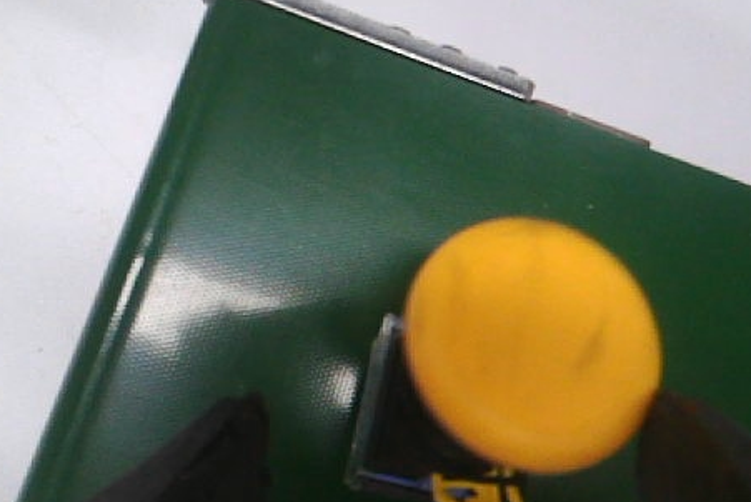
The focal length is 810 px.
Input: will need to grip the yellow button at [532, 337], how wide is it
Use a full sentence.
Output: Side to side, the width of the yellow button at [532, 337] is about 44 mm.
